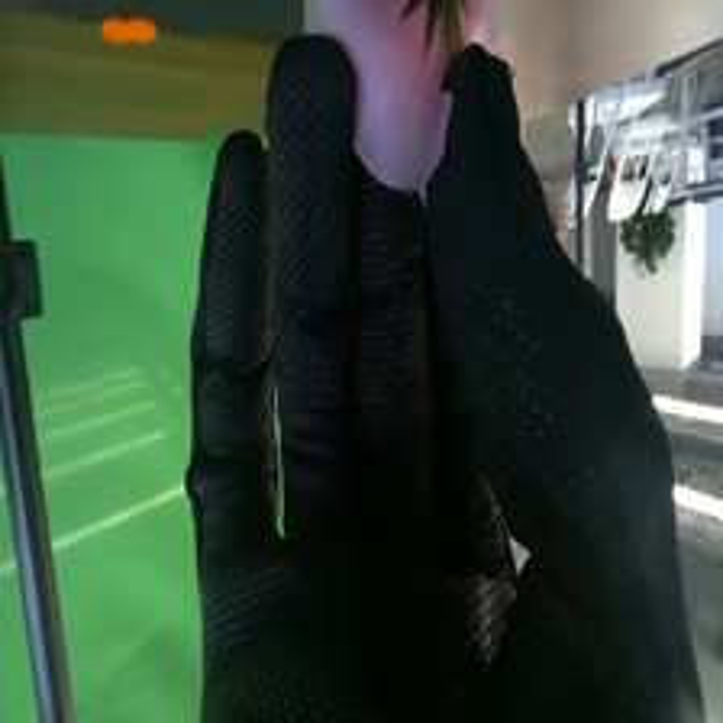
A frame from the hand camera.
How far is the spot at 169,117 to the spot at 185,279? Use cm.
~89.0 cm
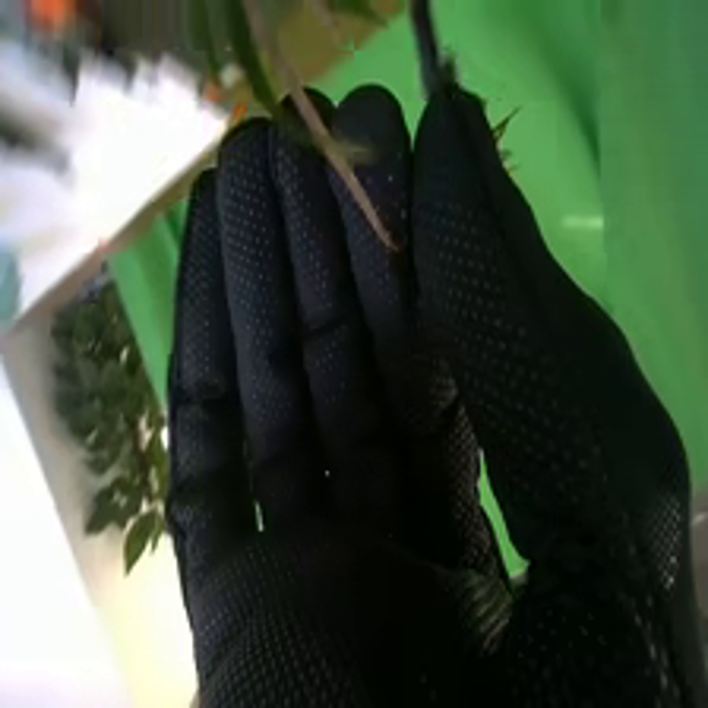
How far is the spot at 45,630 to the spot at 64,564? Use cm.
~32.5 cm
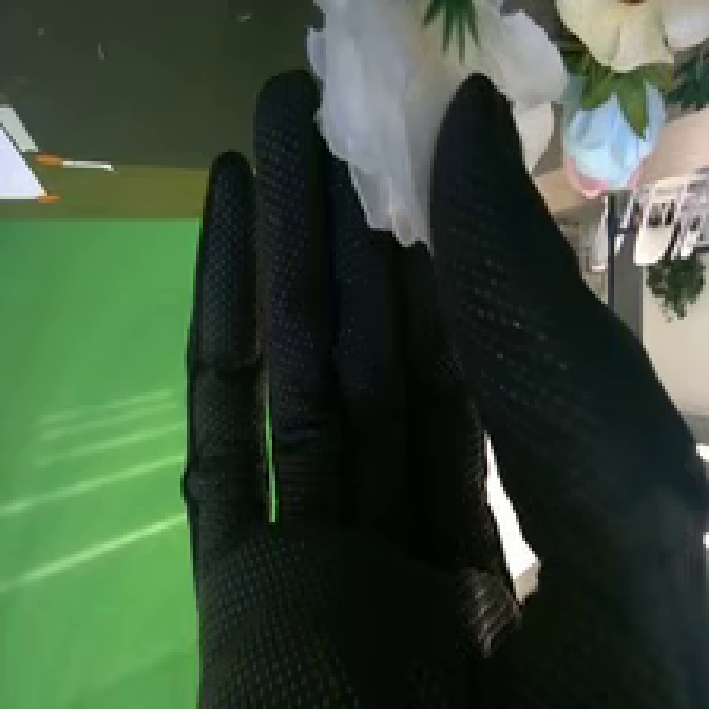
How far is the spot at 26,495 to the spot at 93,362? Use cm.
~25.1 cm
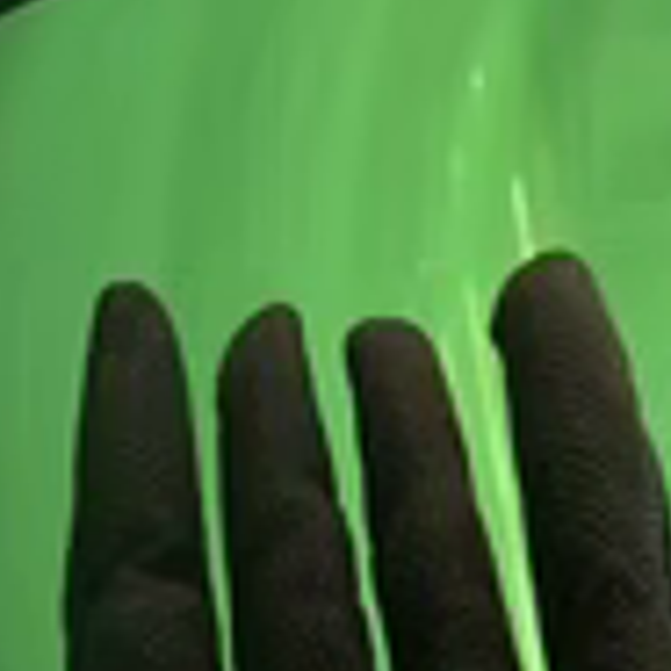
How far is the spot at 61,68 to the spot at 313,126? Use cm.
~38.0 cm
